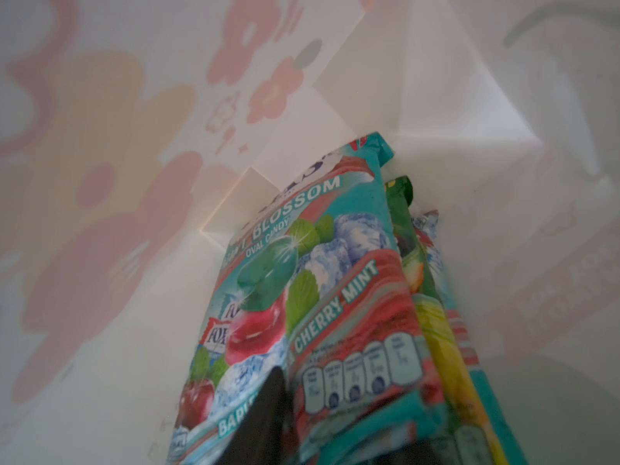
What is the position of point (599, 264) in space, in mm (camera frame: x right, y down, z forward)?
(129, 13, 107)

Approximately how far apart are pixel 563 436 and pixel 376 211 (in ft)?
0.411

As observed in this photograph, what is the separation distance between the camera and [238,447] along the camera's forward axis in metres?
0.062

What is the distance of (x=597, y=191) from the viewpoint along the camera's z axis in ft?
0.361

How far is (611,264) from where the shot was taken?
0.341ft

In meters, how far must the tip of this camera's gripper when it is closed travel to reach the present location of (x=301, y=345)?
0.019

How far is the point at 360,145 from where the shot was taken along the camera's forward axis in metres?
0.139

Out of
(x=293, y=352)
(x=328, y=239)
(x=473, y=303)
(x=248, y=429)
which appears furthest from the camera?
(x=473, y=303)

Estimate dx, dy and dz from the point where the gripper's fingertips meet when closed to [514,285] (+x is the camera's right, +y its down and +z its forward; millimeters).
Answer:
(101, -24, 33)

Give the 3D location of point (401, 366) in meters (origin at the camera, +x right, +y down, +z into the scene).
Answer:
(0.023, 0.031, 0.064)

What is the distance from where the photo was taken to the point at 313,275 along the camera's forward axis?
10.1 centimetres

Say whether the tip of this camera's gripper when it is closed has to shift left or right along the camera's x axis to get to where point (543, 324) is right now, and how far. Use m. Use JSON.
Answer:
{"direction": "right", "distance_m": 0.107}

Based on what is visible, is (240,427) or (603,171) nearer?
(240,427)

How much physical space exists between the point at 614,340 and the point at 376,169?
122 millimetres

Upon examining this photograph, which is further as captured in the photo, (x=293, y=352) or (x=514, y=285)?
(x=514, y=285)

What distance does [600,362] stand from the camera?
0.335 feet

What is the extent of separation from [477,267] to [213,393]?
0.472ft

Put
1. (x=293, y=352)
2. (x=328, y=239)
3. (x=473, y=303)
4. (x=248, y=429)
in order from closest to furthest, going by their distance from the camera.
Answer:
(x=248, y=429)
(x=293, y=352)
(x=328, y=239)
(x=473, y=303)

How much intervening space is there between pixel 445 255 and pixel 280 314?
0.108m

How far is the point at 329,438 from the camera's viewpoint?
0.066 meters

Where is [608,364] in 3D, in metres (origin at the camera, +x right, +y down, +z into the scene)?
(0.126, 0.052, 0.100)

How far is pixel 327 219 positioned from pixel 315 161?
2.15 inches

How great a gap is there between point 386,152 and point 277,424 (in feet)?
0.411

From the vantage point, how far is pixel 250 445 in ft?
0.205

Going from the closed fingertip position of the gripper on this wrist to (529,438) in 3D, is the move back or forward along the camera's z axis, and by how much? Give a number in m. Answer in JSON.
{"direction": "forward", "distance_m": 0.020}

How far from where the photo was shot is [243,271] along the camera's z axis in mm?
143

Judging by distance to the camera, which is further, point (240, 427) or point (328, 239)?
point (328, 239)
